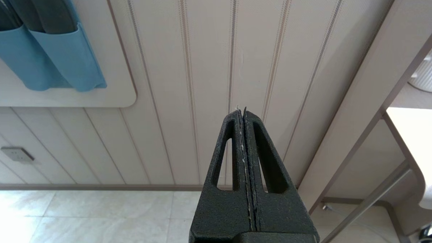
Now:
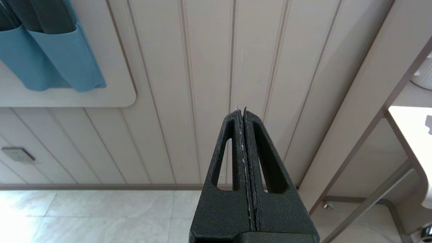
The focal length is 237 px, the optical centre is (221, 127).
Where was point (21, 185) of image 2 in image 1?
[20, 185]
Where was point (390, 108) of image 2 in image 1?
[388, 109]
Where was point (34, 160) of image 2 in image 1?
[33, 159]
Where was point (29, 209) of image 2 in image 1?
[27, 209]
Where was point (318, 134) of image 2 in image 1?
[317, 136]
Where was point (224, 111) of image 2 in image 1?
[223, 111]
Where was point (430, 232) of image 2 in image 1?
[427, 233]
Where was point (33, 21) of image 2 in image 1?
[34, 21]
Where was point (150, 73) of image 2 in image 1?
[150, 74]
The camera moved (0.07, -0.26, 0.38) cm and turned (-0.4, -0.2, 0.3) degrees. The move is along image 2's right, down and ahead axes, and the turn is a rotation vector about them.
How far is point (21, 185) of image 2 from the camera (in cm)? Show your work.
Same point in image 1: (20, 185)
Lens distortion: small
Corrected for the turn = (20, 185) rotated by (0.4, 0.2, -0.3) degrees = (22, 184)
Parallax in x = 22 − 21 = 1 px, too small to triangulate
Depth ≈ 114.2 cm
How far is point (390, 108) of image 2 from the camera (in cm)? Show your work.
Same point in image 1: (388, 109)
Lens distortion: small
Corrected for the turn = (388, 109) rotated by (0.4, 0.2, -0.3) degrees = (389, 106)
Parallax in y = 106 − 108 = -2 px, too small to triangulate
Depth ≈ 51.4 cm
